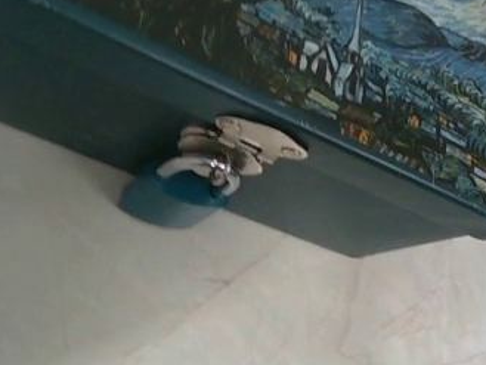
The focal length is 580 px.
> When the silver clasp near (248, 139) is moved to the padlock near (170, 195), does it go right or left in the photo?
left
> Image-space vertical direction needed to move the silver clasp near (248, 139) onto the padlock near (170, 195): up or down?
down
